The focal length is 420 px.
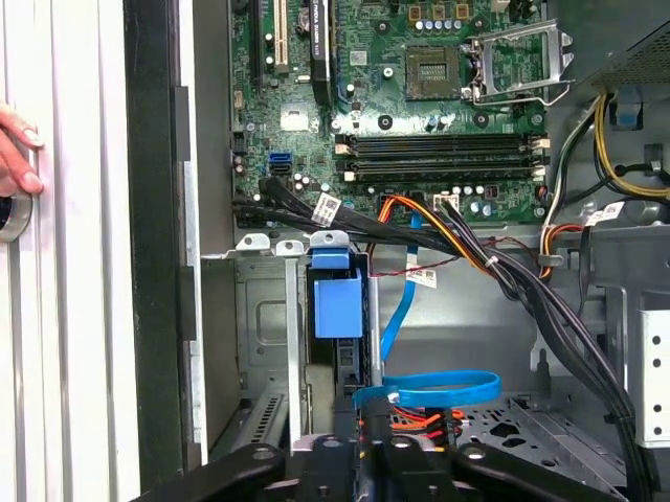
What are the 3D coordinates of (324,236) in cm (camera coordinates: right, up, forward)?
(-0.4, 0.8, 18.6)

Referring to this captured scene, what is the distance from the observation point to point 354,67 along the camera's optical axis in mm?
326

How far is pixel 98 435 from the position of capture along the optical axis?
1.149 ft

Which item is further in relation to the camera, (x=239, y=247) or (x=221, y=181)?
(x=221, y=181)

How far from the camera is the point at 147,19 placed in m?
0.17

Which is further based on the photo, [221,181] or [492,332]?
[492,332]

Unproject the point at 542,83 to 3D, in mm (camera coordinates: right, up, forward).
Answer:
(157, 129, 307)

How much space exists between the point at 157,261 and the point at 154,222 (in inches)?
0.65

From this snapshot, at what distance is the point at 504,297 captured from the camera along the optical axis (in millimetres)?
345

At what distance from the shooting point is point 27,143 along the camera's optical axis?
1.123 feet

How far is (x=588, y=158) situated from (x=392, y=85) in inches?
6.65

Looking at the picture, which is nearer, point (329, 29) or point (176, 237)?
point (176, 237)

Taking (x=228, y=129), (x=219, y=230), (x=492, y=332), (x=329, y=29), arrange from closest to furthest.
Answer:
1. (x=329, y=29)
2. (x=219, y=230)
3. (x=228, y=129)
4. (x=492, y=332)

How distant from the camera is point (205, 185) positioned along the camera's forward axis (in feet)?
0.85

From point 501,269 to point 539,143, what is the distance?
108 millimetres

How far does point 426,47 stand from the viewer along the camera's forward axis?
1.063ft

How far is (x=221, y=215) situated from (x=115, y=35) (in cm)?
19.8

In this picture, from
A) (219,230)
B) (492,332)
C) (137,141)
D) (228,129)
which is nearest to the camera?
(137,141)

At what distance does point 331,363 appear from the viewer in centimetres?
19.2

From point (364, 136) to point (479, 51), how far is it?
0.11 m

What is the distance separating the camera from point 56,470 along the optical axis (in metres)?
0.35

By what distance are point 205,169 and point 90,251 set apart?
0.16 metres

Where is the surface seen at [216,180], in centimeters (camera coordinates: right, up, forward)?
(-7.9, 5.1, 28.2)
